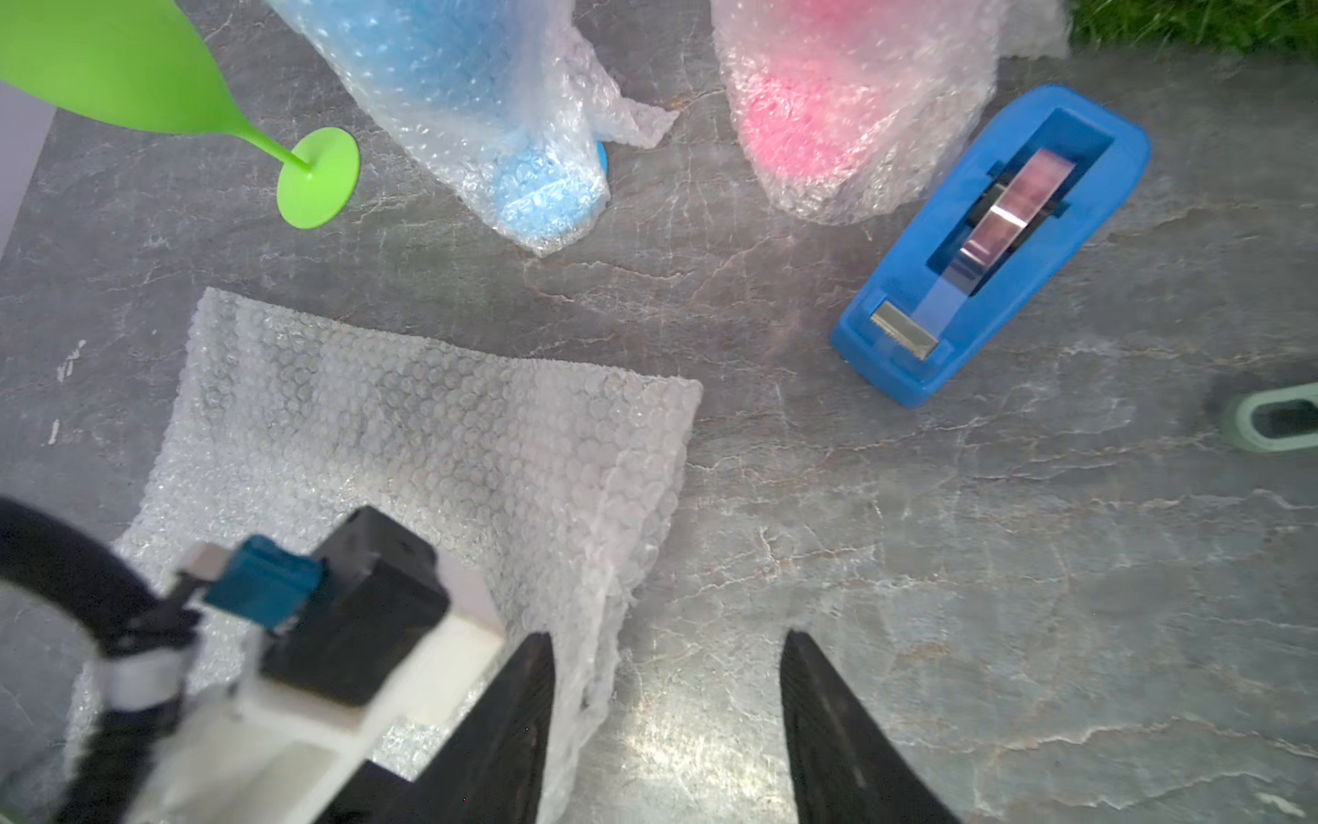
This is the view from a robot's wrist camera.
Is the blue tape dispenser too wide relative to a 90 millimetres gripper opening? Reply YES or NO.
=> NO
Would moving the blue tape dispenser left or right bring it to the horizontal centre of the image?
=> left
